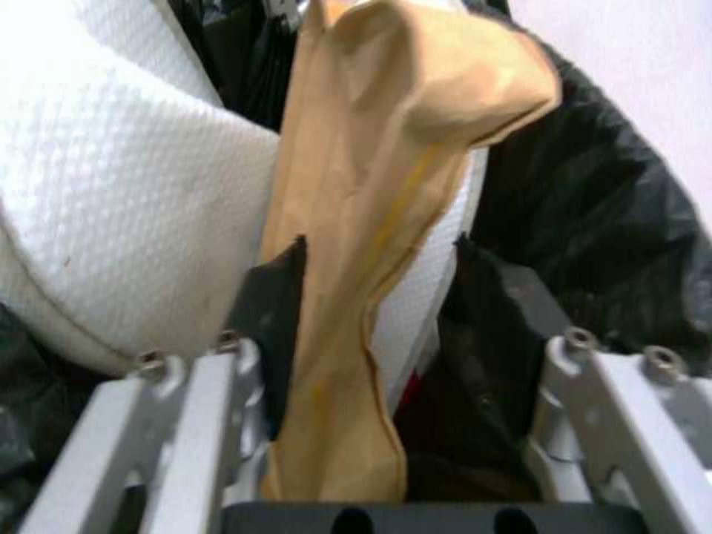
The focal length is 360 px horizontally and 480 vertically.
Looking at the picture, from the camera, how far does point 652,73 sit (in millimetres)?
614

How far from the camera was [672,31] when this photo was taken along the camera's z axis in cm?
58.6
